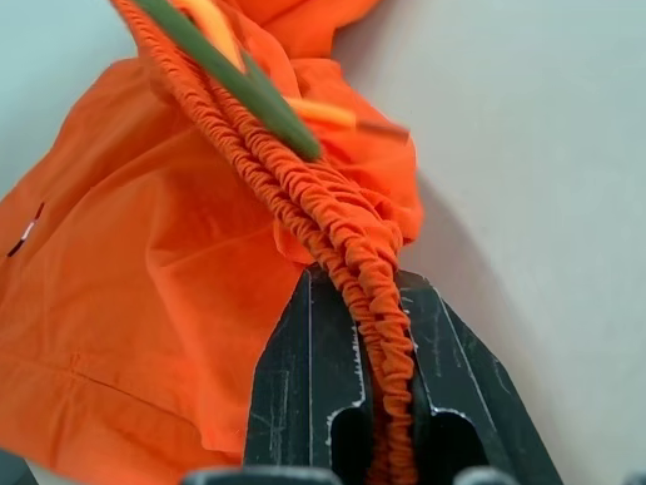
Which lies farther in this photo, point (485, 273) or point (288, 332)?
point (485, 273)

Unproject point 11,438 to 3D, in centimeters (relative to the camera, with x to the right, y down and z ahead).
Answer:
(-11.6, 7.3, 18.1)

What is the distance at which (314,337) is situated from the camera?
65mm

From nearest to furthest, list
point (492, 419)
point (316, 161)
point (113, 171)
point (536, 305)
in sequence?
point (492, 419)
point (316, 161)
point (536, 305)
point (113, 171)

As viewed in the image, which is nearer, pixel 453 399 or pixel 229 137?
pixel 453 399

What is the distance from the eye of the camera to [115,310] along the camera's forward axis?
0.20 m

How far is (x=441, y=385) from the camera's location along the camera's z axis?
61 millimetres

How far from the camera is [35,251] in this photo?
23.5cm

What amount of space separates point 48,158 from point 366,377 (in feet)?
0.90

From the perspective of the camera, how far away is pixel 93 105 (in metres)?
0.28

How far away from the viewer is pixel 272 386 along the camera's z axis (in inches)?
2.43

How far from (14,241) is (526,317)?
237mm

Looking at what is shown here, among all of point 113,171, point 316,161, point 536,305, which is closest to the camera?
point 316,161

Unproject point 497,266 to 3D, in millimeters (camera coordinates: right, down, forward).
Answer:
(59, 8, 167)

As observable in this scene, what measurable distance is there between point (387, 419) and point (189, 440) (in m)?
0.12

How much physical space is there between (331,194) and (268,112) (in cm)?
2.1

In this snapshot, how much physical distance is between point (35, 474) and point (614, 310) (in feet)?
0.67

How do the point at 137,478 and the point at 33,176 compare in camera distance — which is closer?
the point at 137,478

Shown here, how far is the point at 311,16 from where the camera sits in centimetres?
22.6

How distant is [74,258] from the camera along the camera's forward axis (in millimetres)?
215

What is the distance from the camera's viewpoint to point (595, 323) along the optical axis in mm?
145

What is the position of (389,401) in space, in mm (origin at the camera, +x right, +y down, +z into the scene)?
(9, 21, 63)

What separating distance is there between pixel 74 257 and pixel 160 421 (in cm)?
9.0
